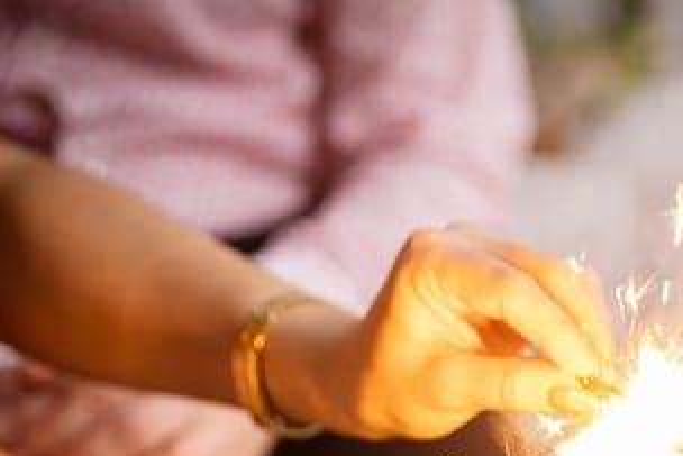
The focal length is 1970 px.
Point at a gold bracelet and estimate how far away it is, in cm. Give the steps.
Position in the image: (255, 369)
Endpoints: (259, 306), (270, 432)
Apparent size = sqrt((270 - 259)**2 + (432 - 306)**2) = 126 px
Physical size ~ 5.5 cm
Depth = focal length * physical size / apparent size = 1970 * 5.5 / 126 = 86.0 cm
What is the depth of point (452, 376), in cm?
75.7
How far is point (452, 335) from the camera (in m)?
0.757
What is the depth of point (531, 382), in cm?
72.5
